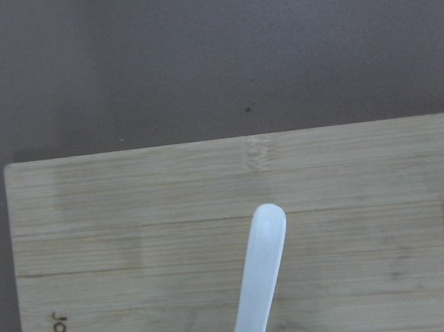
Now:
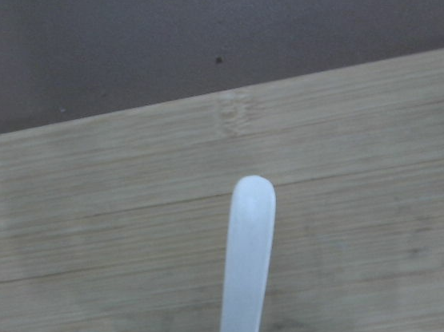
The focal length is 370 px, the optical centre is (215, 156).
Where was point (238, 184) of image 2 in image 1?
[258, 209]
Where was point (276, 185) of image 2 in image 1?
[287, 212]
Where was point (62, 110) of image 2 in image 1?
[121, 140]
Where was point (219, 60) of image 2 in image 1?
[248, 109]
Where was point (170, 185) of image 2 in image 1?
[204, 206]
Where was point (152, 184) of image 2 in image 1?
[189, 204]
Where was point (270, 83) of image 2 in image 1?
[288, 132]
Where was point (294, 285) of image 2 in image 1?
[297, 294]
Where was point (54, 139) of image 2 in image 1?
[116, 163]
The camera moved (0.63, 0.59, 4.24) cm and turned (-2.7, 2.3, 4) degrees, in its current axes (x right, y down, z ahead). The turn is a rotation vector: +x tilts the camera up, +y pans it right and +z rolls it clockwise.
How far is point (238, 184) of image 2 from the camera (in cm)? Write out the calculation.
In image 1: (258, 209)
Lens distortion: small
Corrected for the turn = (258, 209) rotated by (2.7, -2.3, -4) degrees = (246, 189)
Shift in x = 246 - 238 = 8 px, too small to triangulate
Depth: about 14.8 cm
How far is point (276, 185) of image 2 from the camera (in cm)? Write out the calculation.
In image 1: (287, 212)
Lens distortion: small
Corrected for the turn = (287, 212) rotated by (2.7, -2.3, -4) degrees = (274, 189)
Shift in y = 189 - 185 = 4 px, too small to triangulate
Depth: about 15.1 cm
